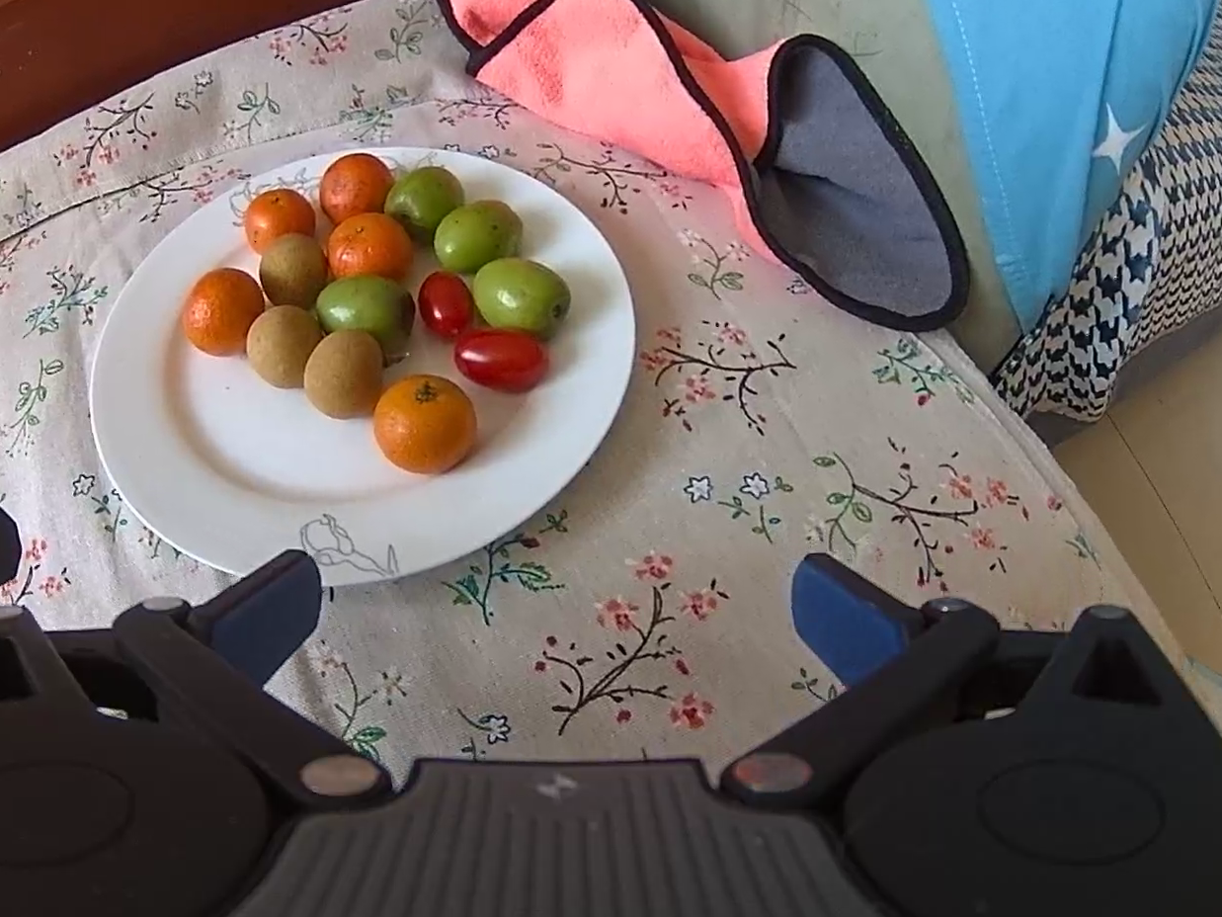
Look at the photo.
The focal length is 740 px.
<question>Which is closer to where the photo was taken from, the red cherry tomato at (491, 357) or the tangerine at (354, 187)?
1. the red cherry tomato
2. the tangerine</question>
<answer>1</answer>
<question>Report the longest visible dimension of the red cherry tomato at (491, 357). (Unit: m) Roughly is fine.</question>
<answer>0.03 m</answer>
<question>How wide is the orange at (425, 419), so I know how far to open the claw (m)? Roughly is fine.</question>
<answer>0.03 m</answer>
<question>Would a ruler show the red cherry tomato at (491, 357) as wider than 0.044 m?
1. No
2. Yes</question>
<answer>1</answer>
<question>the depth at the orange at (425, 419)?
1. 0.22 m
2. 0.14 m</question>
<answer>1</answer>
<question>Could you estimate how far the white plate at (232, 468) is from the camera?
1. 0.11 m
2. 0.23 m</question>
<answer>2</answer>
